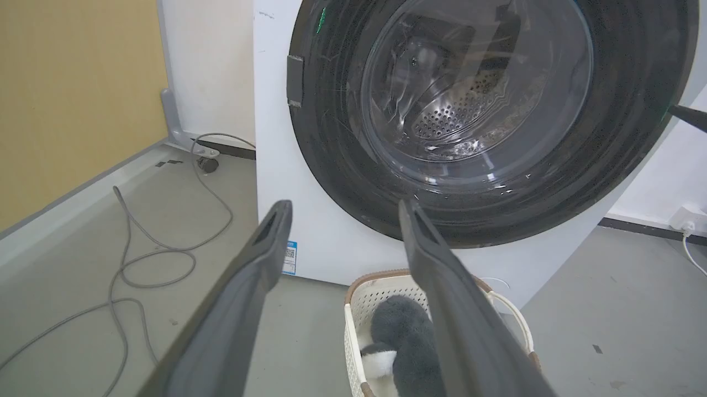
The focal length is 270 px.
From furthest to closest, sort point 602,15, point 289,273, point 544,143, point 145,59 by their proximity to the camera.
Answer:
1. point 145,59
2. point 289,273
3. point 544,143
4. point 602,15

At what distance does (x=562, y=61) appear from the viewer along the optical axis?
1.157ft

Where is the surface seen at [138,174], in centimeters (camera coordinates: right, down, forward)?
(-73.1, -6.0, 91.2)

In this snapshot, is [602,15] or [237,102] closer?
[602,15]

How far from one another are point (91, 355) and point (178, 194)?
502mm

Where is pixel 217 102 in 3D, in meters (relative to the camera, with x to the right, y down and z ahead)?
(-0.489, -0.328, 0.982)

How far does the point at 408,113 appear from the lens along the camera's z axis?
441mm

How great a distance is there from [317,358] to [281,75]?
0.509 m

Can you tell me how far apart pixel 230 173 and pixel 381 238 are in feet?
2.309

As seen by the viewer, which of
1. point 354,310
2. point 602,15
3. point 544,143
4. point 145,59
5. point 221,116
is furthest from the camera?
point 221,116

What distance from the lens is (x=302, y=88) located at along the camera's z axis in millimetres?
355

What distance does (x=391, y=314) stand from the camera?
1.689 feet

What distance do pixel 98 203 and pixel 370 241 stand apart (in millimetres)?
818

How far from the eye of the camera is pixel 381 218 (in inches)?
18.30

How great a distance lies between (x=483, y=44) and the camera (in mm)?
366

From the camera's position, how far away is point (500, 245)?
1.682 feet

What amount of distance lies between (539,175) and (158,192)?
1.013 m

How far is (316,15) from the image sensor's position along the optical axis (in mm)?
309

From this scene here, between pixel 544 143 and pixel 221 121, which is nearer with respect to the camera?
pixel 544 143

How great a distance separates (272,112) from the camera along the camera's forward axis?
41.2 centimetres

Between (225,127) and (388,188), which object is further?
(225,127)

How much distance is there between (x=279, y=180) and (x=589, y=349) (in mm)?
815

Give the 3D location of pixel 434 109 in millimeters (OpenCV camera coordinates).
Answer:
(134, -133, 434)
